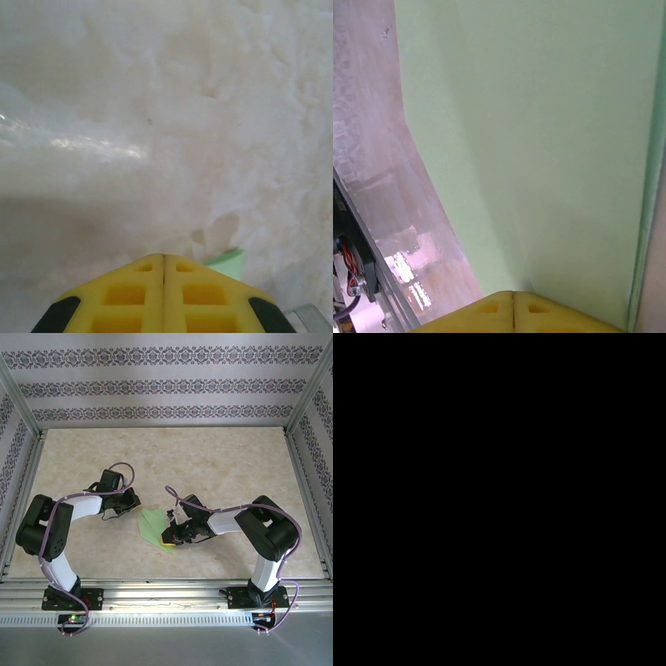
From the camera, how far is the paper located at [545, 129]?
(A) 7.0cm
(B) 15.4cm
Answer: (A)
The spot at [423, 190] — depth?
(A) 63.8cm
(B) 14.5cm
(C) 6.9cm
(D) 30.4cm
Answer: (B)
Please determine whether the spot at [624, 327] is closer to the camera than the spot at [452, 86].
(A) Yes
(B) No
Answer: (A)
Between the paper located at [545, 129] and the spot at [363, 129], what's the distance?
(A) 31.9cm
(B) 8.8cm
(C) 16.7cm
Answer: (C)
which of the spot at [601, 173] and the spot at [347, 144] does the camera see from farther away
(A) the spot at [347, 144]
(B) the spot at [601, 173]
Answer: (A)
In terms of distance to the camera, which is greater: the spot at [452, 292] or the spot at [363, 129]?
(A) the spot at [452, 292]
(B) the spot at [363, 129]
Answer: (B)
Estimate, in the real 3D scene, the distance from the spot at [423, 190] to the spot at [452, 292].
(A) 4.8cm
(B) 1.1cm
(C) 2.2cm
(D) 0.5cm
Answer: (A)
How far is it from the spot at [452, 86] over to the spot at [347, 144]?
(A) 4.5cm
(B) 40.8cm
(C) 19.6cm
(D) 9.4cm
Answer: (C)
